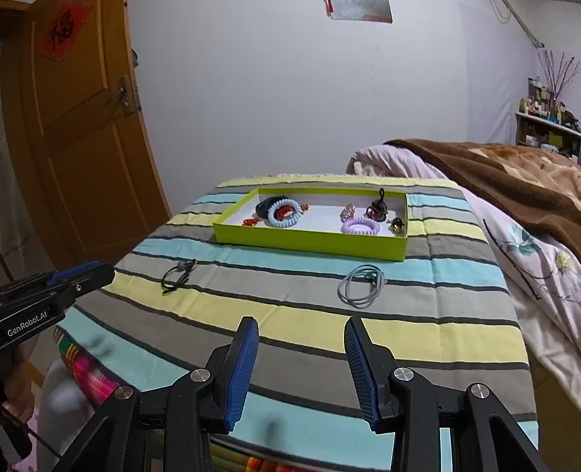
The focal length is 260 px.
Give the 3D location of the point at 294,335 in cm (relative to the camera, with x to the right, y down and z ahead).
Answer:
(0.3, 9.0, 22.9)

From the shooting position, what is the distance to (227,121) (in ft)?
4.283

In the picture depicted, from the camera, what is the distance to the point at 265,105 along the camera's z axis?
1.293 metres

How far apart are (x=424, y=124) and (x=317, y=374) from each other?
5.693 ft

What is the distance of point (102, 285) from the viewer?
0.568 ft

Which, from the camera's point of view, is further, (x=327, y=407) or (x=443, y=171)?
(x=443, y=171)

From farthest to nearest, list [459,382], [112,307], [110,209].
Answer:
[110,209] > [112,307] > [459,382]

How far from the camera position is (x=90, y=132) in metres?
0.898

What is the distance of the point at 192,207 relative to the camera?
55.8cm

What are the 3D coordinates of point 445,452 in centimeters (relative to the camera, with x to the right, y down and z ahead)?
(10.6, 14.5, 11.0)

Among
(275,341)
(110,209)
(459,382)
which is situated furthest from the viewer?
(110,209)

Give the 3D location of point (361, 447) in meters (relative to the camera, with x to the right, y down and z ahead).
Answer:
(0.046, 0.138, 0.127)

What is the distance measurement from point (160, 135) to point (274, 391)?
1.479m

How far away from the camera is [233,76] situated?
119.0cm

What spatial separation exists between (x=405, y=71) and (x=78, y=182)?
192.6 centimetres

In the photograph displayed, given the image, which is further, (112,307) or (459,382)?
(112,307)

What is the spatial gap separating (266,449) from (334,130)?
4.931ft

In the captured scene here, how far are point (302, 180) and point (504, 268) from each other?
18.30 inches

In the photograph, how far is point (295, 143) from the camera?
1.419m

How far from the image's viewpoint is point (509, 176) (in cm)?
52.1

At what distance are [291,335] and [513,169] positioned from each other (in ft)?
2.742

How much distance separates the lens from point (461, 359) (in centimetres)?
16.9

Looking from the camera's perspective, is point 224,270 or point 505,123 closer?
point 224,270
